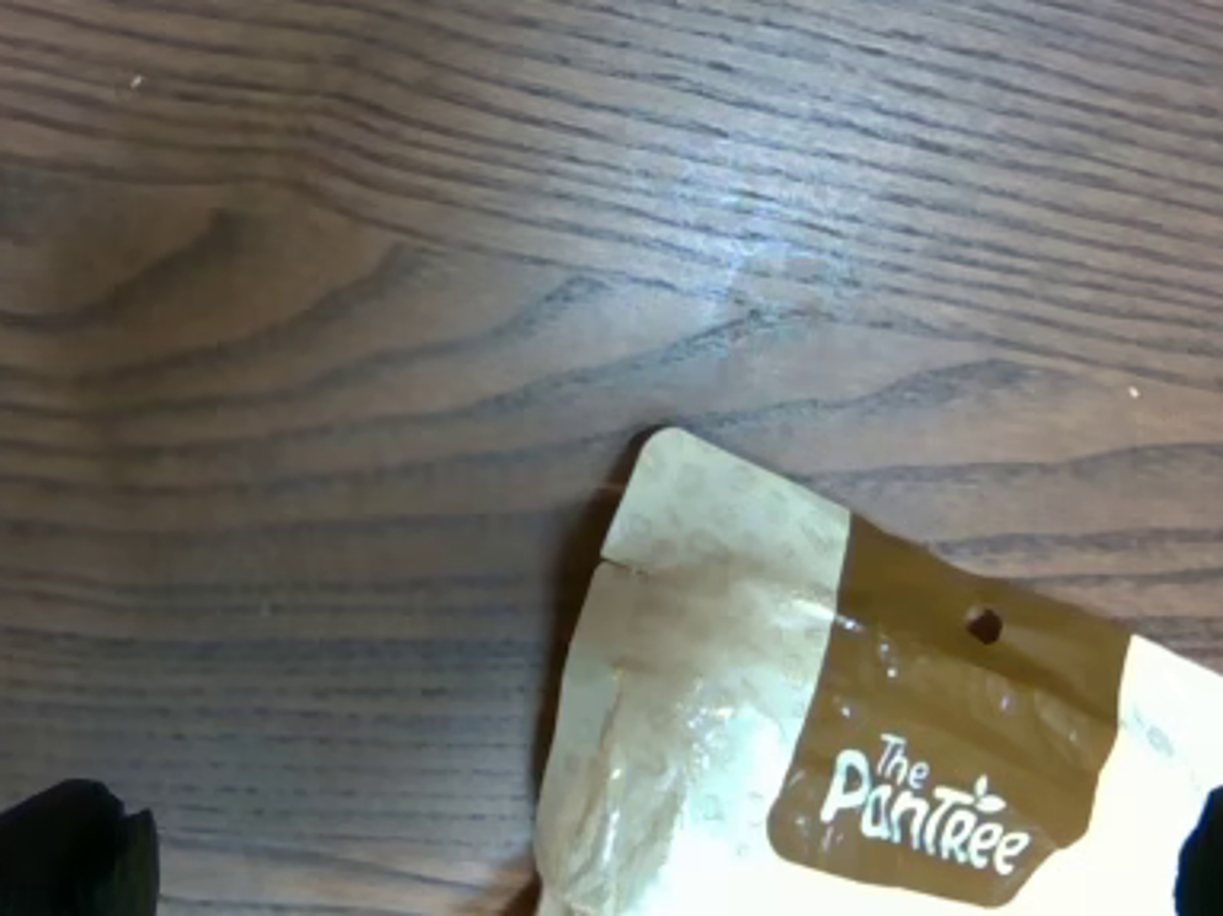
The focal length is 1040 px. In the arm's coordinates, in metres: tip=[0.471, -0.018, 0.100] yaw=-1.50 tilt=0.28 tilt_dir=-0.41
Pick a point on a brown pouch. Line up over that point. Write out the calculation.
Brown pouch: pixel (892, 764)
Going straight down, the gripper lands at: (549, 540)
Error right in the picture ≈ 0.062 m
Error up in the picture ≈ -0.037 m
Picture right, in the arm's axes = (cos(yaw), sin(yaw)) = (cos(-1.50), sin(-1.50)) = (0.071, -0.997)
Picture up, in the arm's axes = (-sin(yaw), cos(yaw)) = (0.997, 0.071)
Move = error right × picture right + error up × picture up = 0.062 × (0.071, -0.997) + (-0.037) × (0.997, 0.071) = (-0.032, -0.064) m
Target = tip + move = (0.471, -0.018) + (-0.032, -0.064) = (0.439, -0.082) m
Length of the move = √((-0.032)² + (-0.064)²) = 0.072 m
Lined up to begin with (within 0.02 m)? 0.072 ≥ 0.02, so no
